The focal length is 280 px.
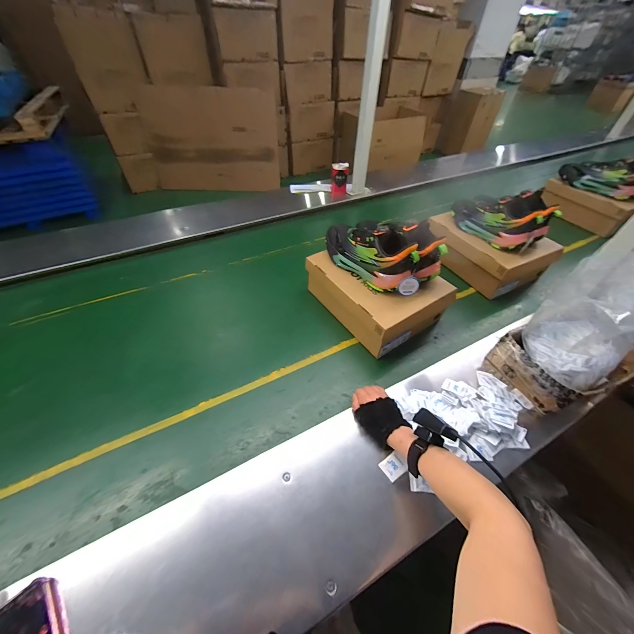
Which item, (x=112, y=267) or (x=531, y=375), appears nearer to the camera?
(x=531, y=375)

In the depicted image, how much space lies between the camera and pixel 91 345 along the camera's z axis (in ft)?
2.72

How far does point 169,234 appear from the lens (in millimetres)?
1231

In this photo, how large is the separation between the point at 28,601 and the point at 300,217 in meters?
1.17

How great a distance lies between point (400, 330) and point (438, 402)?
175 millimetres

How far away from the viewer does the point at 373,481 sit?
0.48m

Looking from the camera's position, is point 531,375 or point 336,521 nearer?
point 336,521

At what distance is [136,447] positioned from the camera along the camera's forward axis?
0.54m

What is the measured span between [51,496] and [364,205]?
4.252ft

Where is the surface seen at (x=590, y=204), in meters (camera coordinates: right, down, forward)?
(1.097, -0.452, 1.104)

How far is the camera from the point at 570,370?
1.757 ft

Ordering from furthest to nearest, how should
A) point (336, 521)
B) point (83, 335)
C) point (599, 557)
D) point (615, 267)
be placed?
1. point (599, 557)
2. point (83, 335)
3. point (615, 267)
4. point (336, 521)

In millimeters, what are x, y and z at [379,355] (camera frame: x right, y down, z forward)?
(155, 95, 682)

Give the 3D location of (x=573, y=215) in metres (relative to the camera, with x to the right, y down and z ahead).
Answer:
(1.075, -0.426, 1.153)

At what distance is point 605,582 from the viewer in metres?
0.51

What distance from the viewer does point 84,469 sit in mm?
516

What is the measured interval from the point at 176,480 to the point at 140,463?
0.265 ft

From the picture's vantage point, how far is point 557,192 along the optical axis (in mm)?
1174

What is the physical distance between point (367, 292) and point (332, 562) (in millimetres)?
510

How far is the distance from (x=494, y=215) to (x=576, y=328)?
377 millimetres

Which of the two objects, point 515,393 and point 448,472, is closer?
point 448,472

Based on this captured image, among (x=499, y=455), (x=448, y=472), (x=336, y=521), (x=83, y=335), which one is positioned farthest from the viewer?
(x=83, y=335)

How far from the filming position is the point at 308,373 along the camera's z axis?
65.6cm
